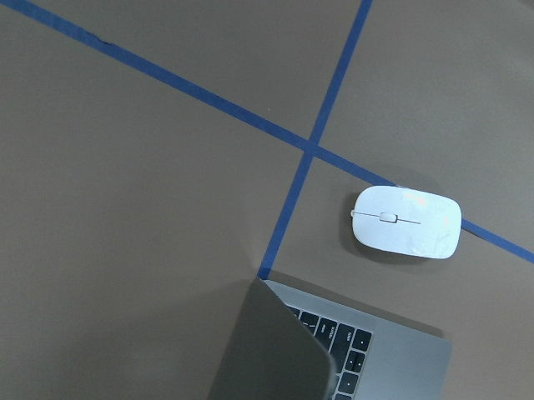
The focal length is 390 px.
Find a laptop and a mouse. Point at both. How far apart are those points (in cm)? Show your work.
Laptop: at (360, 362), depth ≈ 33.2 cm
Mouse: at (395, 218), depth ≈ 33.1 cm
Gap in the image plane ≈ 12.7 cm
Depth gap = 33.2 - 33.1 = 0.1 cm
Distance = √(gap in the image plane² + depth gap²) = √(12.7² + 0.1²) = 12.7 cm
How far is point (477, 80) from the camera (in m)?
0.392
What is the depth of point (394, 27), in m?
0.362
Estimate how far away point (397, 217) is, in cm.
33.3
